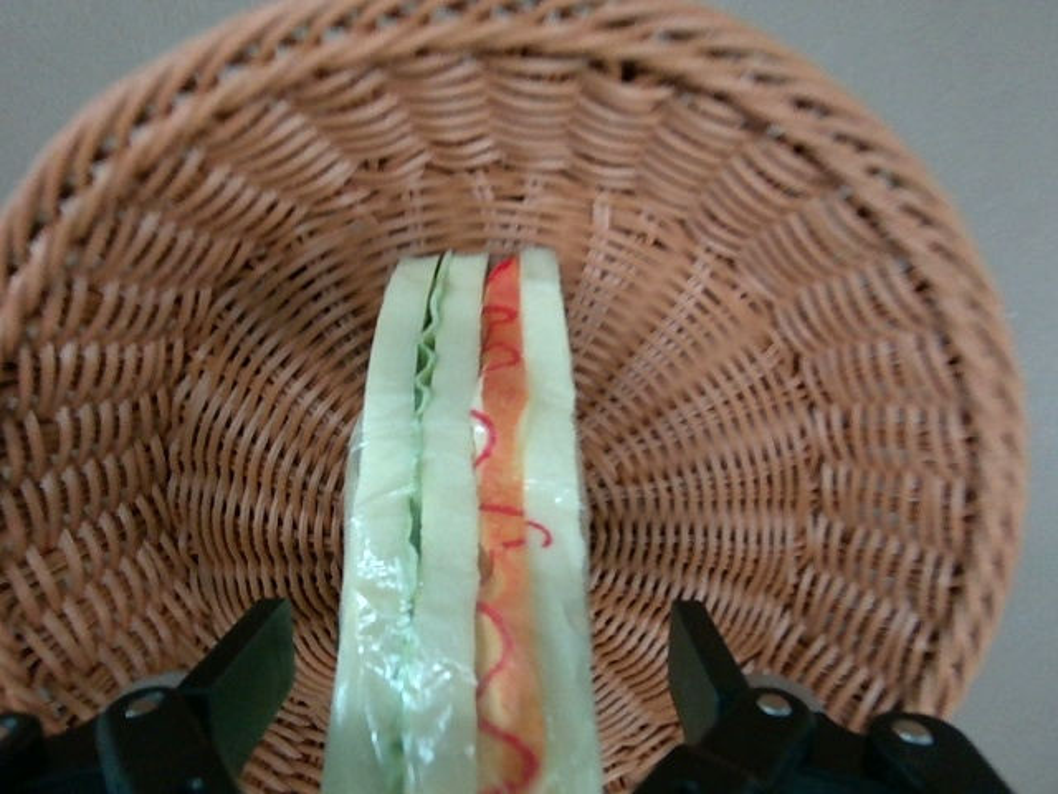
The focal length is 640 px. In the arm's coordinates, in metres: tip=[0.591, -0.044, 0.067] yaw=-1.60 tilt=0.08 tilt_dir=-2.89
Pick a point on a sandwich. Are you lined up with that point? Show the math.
Sandwich: pixel (471, 546)
Spot straight below the gripper: (485, 611)
Gap right in the picture ≈ -0.001 m
Gap up in the picture ≈ 0.032 m
Picture right, in the arm's axes = (cos(yaw), sin(yaw)) = (cos(-1.60), sin(-1.60)) = (-0.029, -1.000)
Picture up, in the arm's axes = (-sin(yaw), cos(yaw)) = (1.000, -0.029)
Move = gap right * picture right + gap up * picture up = -0.001 * (-0.029, -1.000) + 0.032 * (1.000, -0.029) = (0.032, 0.000) m
Target = tip + move = (0.591, -0.044) + (0.032, 0.000) = (0.623, -0.044) m
Distance to move = sqrt(0.032^2 + 0.000^2) = 0.032 m
Lined up (within 0.02 m)? 0.032 >= 0.02, so no
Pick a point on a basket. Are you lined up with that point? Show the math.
Basket: pixel (777, 414)
Spot straight below the gripper: (485, 611)
Gap right in the picture ≈ 0.095 m
Gap up in the picture ≈ 0.036 m
Picture right, in the arm's axes = (cos(yaw), sin(yaw)) = (cos(-1.60), sin(-1.60)) = (-0.029, -1.000)
Picture up, in the arm's axes = (-sin(yaw), cos(yaw)) = (1.000, -0.029)
Move = gap right * picture right + gap up * picture up = 0.095 * (-0.029, -1.000) + 0.036 * (1.000, -0.029) = (0.033, -0.096) m
Target = tip + move = (0.591, -0.044) + (0.033, -0.096) = (0.624, -0.140) m
Distance to move = sqrt(0.033^2 + (-0.096)^2) = 0.102 m
Lined up (within 0.02 m)? 0.102 >= 0.02, so no
